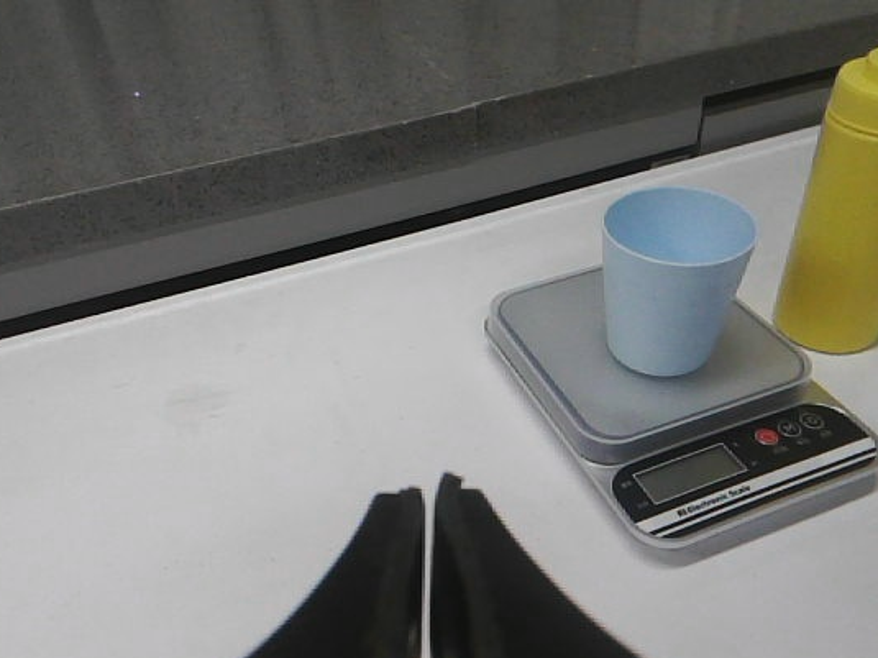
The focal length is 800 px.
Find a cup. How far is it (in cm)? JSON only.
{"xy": [678, 242], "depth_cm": 44.8}
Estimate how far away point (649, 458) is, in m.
0.423
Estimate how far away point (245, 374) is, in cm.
52.8
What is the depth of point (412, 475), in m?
0.452
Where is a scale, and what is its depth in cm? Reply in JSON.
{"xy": [726, 452], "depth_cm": 42.3}
